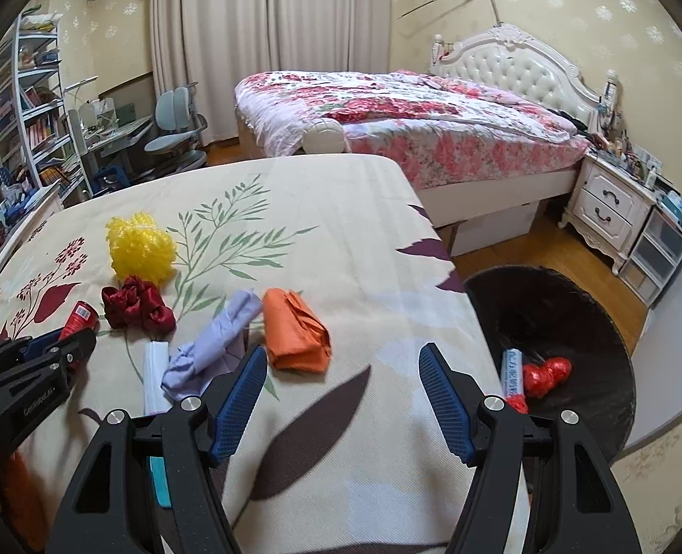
Q: how far between the black bin at 583,312 and pixel 266,205
Options: 41.4 centimeters | 176.0 centimeters | 85.3 centimeters
A: 41.4 centimeters
Q: Determine the distance from pixel 357,130 to the orange wad at 295,332.
Options: 87.9 centimeters | 58.6 centimeters
A: 58.6 centimeters
Q: i need the depth for the black bin at 583,312
Options: 26.5 centimeters | 17.2 centimeters
A: 26.5 centimeters
Q: Let me check the distance from pixel 172,325 to pixel 526,452.
Options: 19.3 centimeters | 11.9 centimeters
A: 19.3 centimeters
Q: From the camera's viewpoint, is the orange wad at 295,332 closer in than pixel 266,205?
Options: Yes | No
A: Yes
Q: Estimate how far from the lens pixel 526,452 is.
Options: 2.7 centimeters | 1.3 centimeters | 0.6 centimeters | 5.7 centimeters
A: 5.7 centimeters
Q: Could you estimate how much farther pixel 489,196 is from the camera than pixel 280,301?
Options: 126.1 centimeters | 326.8 centimeters | 203.0 centimeters | 78.3 centimeters
A: 78.3 centimeters
